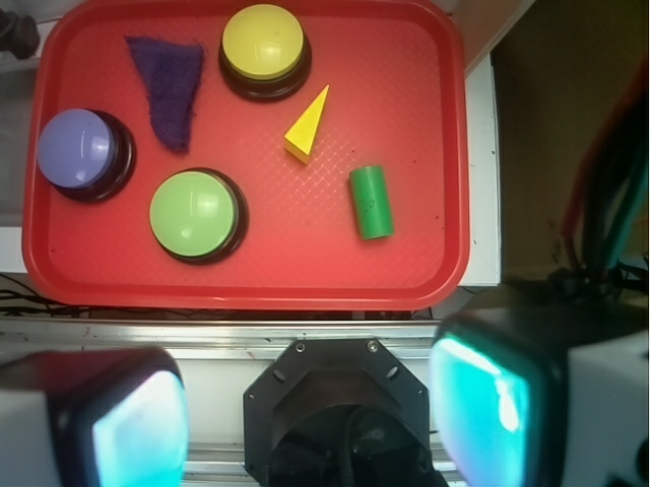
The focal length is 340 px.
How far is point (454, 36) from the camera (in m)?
0.30
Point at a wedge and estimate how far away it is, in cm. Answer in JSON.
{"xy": [308, 127], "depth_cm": 27.9}
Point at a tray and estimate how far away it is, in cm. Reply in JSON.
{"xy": [254, 290], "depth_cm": 30.1}
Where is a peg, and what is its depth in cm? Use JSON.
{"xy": [372, 202], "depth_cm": 28.3}
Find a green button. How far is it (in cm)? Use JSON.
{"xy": [196, 213], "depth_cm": 27.0}
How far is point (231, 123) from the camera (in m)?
0.31
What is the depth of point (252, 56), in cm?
27.9
